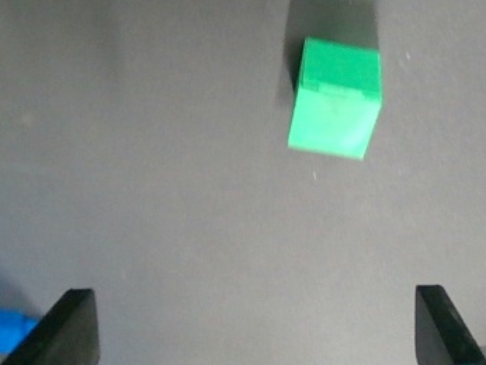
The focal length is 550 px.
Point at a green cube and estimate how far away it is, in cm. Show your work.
Pixel: (339, 82)
Edge pixels: (329, 153), (347, 45)
Size in the image = √((347 − 329)² + (153 − 45)²) = 109 px
True size ≈ 4.9 cm
Depth = focal length × true size ÷ size in the image = 550 × 4.9 ÷ 109 = 24.7 cm
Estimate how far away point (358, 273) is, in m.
0.370
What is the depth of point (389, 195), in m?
0.314
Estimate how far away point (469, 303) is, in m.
0.385
